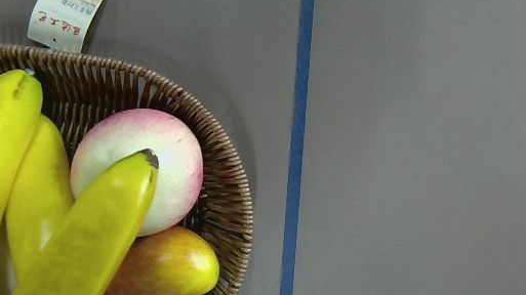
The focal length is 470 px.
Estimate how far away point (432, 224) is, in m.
0.369
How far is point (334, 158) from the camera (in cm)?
36.7
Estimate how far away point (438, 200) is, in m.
0.369
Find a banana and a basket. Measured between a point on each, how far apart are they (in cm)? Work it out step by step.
Banana: pixel (56, 294), depth ≈ 23.4 cm
Basket: pixel (86, 88), depth ≈ 34.2 cm
Gap across the image ≈ 11.4 cm
Depth gap = 34.2 − 23.4 = 10.8 cm
Straight-line distance = √(gap across the image² + depth gap²) = √(11.4² + 10.8²) = 15.7 cm
